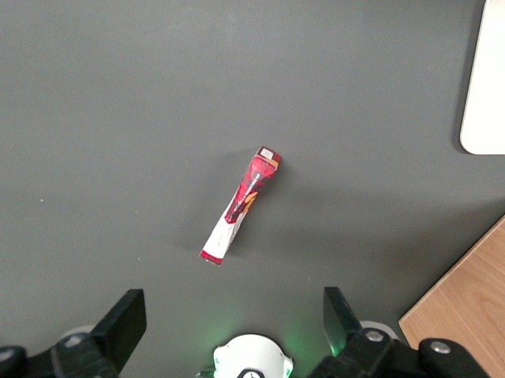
> how far from the red cookie box @ [240, 205] are the gripper tips right now
Round it. Say it as you would aloud.
fourteen inches
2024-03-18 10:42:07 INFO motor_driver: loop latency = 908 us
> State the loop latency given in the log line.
908 us
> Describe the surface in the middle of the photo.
It is a plain, smooth grey surface.
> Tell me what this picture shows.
A slim red and white packet lies on a grey surface, with black gripper fingers at the bottom edge, a wooden-looking corner at the lower right and a white object at the upper right.
